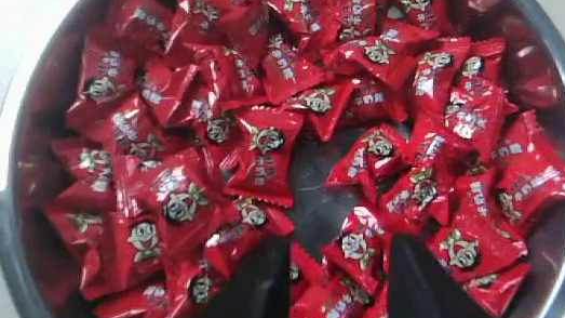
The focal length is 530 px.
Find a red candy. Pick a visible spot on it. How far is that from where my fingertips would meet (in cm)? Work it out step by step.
Where the fingertips would meet: at (341, 271), depth ≈ 12.0 cm
Red candy: at (270, 130), depth ≈ 22.7 cm
Ahead = object depth - fingertip depth = 22.7 - 12.0 = 10.7 cm
Right of the fingertips ≈ -3.1 cm
Down from the fingertips ≈ -3.2 cm
Straight-line distance = √(ahead² + right² + down²) = √(10.7² + (-3.1)² + (-3.2)²) = 11.6 cm
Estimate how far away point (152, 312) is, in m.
0.20
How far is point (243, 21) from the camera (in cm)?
22.8
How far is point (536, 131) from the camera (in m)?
0.23
